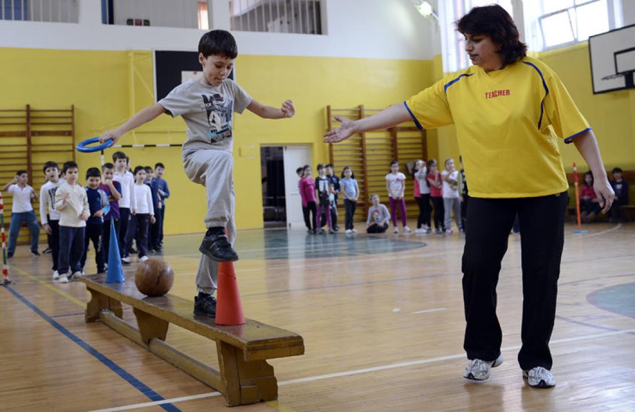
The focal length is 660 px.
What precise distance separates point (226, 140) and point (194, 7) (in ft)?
47.1

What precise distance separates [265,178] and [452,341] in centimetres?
1611

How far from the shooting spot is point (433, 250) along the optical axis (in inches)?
380

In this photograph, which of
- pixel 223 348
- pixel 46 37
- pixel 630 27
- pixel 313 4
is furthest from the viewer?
pixel 313 4

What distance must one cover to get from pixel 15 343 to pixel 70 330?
497 mm

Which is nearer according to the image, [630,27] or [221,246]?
[221,246]

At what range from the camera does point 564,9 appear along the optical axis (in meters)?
14.7

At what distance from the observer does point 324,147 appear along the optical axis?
18.1 m

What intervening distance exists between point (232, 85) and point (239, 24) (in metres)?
14.7

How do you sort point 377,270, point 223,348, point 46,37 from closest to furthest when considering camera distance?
point 223,348, point 377,270, point 46,37

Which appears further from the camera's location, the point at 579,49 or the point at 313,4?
the point at 313,4

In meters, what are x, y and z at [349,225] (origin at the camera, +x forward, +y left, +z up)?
(13.95, -0.67, -0.41)

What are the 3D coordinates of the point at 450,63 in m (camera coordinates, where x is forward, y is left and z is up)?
(18.03, -3.63, 3.91)

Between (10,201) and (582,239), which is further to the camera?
(10,201)

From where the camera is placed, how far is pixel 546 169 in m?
2.81

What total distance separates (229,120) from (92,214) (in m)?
4.76

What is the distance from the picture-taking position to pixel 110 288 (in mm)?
4625

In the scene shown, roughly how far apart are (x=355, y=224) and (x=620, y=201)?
6.54 meters

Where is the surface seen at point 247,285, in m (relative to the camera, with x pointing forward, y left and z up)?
(6.81, 0.72, -0.82)

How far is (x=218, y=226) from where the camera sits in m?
3.16

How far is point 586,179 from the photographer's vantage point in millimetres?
13758

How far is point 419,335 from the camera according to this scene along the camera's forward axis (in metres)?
4.03

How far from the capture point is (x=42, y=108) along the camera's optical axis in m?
15.3
